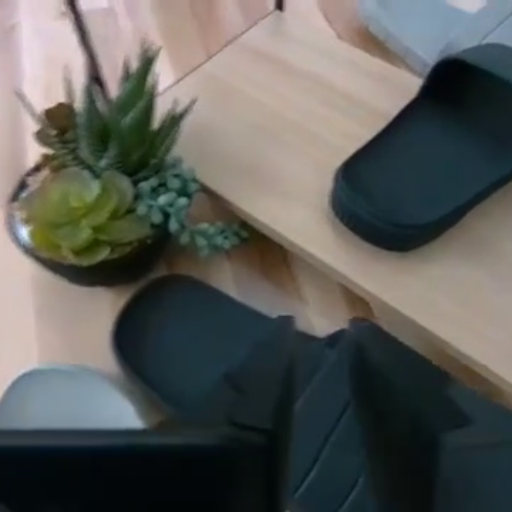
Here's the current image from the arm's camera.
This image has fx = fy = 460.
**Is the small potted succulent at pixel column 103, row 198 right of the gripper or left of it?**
It's left for the small potted succulent at pixel column 103, row 198.

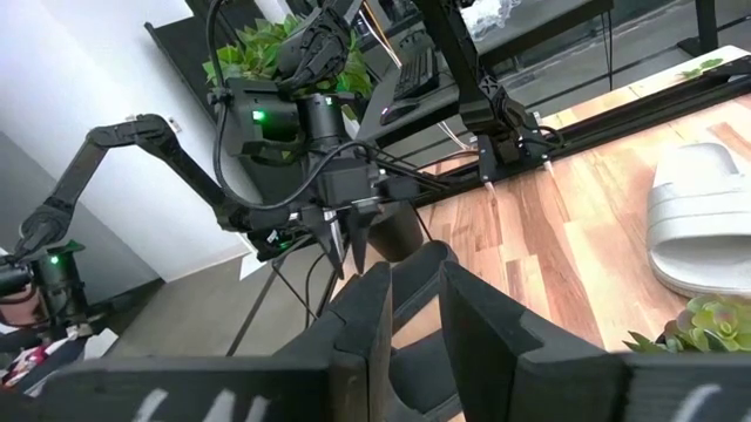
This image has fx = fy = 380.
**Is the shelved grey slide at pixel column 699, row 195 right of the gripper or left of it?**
It's right for the shelved grey slide at pixel column 699, row 195.

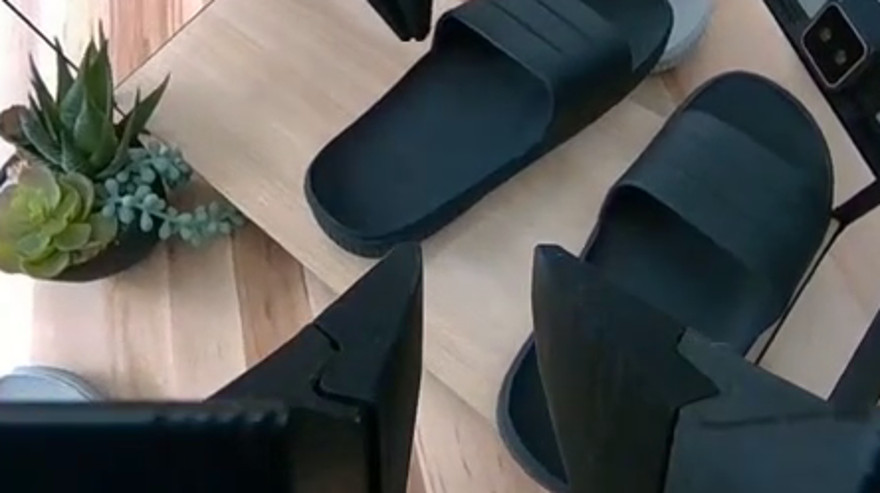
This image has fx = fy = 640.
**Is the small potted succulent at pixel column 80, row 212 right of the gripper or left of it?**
It's left for the small potted succulent at pixel column 80, row 212.

